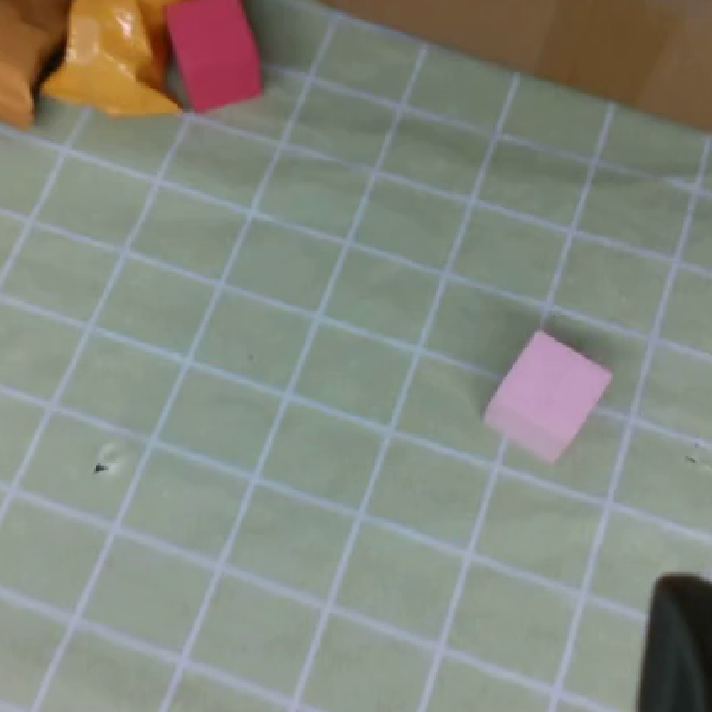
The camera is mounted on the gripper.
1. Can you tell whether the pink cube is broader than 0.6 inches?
yes
